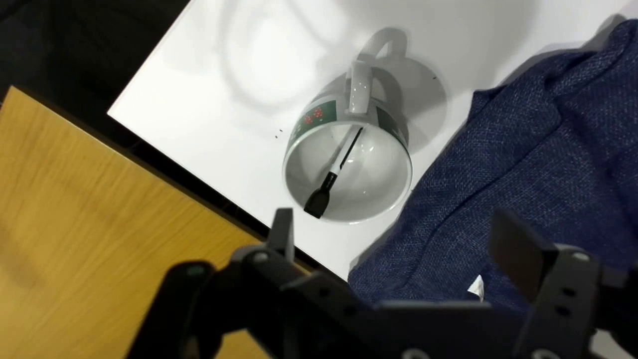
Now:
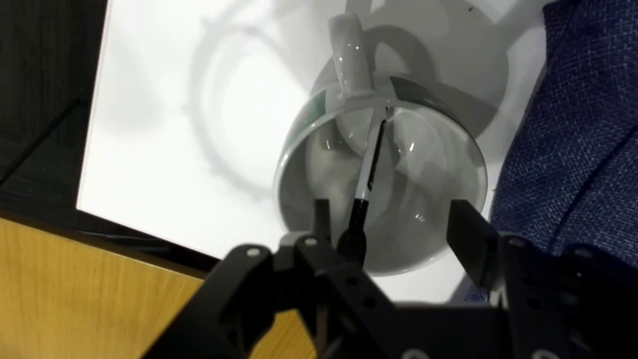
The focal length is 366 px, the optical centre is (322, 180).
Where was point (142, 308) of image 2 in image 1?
[128, 204]
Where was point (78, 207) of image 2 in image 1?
[108, 113]
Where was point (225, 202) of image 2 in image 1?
[230, 144]
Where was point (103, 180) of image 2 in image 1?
[141, 100]
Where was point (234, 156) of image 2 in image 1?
[249, 115]
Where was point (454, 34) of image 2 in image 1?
[420, 88]
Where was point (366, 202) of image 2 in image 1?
[335, 175]
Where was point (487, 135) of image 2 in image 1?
[418, 155]
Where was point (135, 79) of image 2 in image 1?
[200, 40]
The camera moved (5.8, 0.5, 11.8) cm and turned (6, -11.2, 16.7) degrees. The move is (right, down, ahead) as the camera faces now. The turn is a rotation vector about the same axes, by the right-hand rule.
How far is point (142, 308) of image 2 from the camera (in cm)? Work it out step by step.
In image 1: (128, 204)
Lens distortion: small
With the camera's turn undone = (128, 204) rotated by (-6, 11.2, -16.7) degrees = (228, 281)
Shift in x = 228 - 142 = 86 px
Pixels from centre = 228 - 322 = -94 px
Depth = (focal length * move right - pixels from centre * move ahead) / shift = (366 * 5.8 - (-94) * 11.8) / 86 = (2122.8 - (-1109.2)) / 86 = 3232 / 86 = 37.6 cm
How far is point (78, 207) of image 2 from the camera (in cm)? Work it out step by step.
In image 1: (108, 113)
Lens distortion: small
With the camera's turn undone = (108, 113) rotated by (-6, 11.2, -16.7) degrees = (191, 204)
Shift in x = 191 - 78 = 113 px
Pixels from centre = 191 - 322 = -131 px
Depth = (focal length * move right - pixels from centre * move ahead) / shift = (366 * 5.8 - (-131) * 11.8) / 113 = (2122.8 - (-1545.8)) / 113 = 3668.6 / 113 = 32.5 cm
